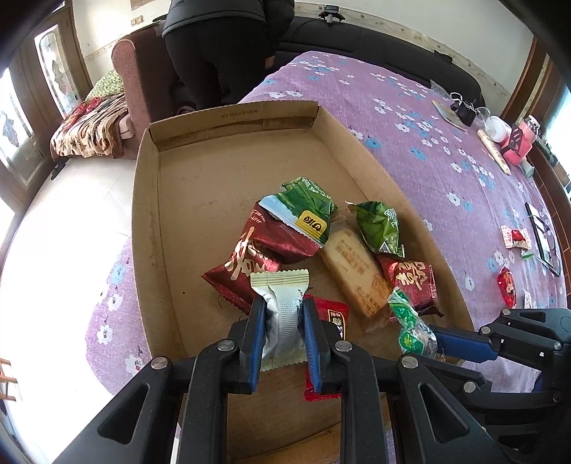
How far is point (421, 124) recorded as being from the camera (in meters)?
0.30

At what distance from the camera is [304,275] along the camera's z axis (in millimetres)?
126

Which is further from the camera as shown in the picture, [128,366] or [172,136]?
[172,136]

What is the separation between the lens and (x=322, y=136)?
24.0 cm

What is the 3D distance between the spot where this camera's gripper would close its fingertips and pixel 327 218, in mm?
63

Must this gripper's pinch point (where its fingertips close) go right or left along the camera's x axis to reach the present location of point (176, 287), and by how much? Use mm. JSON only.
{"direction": "left", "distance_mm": 74}

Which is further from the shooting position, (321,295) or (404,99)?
(404,99)

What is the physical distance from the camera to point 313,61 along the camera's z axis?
1.328 feet

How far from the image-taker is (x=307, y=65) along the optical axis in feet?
1.26

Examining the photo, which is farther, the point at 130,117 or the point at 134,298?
the point at 130,117

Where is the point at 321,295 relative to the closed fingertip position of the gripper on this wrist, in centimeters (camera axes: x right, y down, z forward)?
(2.7, 0.0, 1.8)

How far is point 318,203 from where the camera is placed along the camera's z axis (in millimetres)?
146

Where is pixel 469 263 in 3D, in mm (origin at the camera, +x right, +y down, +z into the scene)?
(215, 20, 182)

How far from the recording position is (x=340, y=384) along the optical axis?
0.06 metres

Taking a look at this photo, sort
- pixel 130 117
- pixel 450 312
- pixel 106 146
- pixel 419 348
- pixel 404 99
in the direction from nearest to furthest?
pixel 419 348 → pixel 450 312 → pixel 404 99 → pixel 130 117 → pixel 106 146

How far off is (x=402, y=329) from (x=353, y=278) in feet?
0.17

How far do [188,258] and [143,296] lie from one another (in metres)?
0.05

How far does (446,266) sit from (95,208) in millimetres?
1695

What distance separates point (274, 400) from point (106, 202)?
1.56 m

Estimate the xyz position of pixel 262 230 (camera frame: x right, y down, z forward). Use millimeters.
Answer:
(-12, -10, 132)

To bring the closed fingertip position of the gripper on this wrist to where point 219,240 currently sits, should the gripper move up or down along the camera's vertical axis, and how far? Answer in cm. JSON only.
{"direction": "up", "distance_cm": 3.9}

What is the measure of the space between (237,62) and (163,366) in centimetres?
95.3

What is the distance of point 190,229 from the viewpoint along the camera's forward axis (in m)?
0.16

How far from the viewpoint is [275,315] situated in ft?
0.35

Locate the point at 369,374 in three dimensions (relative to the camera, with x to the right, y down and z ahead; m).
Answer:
(0.029, 0.043, 0.060)

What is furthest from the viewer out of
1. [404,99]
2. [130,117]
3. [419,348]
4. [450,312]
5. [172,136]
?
[130,117]

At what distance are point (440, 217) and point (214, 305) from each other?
9.93 inches
